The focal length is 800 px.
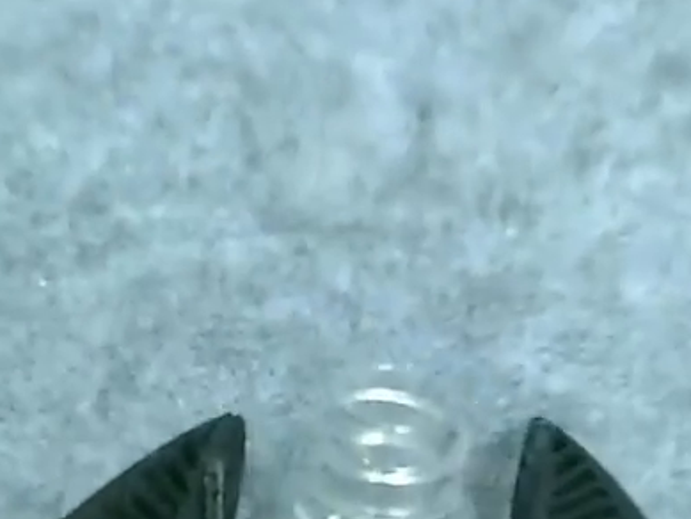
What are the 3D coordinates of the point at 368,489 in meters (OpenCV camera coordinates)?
(0.003, 0.035, 0.120)

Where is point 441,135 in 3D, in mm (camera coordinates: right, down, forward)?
(13, -17, 110)

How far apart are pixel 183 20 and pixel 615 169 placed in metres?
0.06

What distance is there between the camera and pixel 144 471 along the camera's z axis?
105 mm

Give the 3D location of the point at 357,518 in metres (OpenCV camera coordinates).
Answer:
(0.002, 0.040, 0.121)

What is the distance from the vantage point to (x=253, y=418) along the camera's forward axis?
12.2 centimetres

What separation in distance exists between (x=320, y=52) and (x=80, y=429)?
68 mm

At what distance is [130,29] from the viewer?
104 mm

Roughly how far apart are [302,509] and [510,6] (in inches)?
3.06

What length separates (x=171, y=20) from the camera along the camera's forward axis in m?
0.10

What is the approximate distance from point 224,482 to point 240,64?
56 mm

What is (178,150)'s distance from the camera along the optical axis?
10.9cm

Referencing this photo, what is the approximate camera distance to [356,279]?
116 mm

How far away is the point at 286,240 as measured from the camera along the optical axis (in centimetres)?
11.4

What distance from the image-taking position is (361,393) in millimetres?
121

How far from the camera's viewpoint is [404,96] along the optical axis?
10.8 centimetres

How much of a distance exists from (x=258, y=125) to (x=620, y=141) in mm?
49

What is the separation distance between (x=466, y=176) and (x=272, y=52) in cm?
3.1
